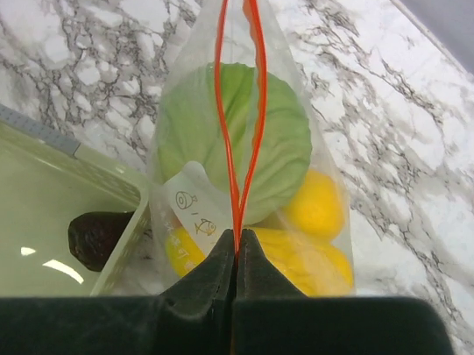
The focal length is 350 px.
- Q: how far are the fingertips from the wrinkled yellow fruit seen at (x=315, y=212)?
- Close to 3.5in.
- distance gripper fingertips→the dark purple fruit seen at (x=95, y=231)?
- I'd put it at 6.8in.
- Check whether the end effector's approach axis comes within 2in of the green cabbage seen at (x=188, y=132). True or false?
- True
- By how much should the gripper move forward to bring its tips level with the green cabbage seen at (x=188, y=132)?
- 2.7in along the approach axis.
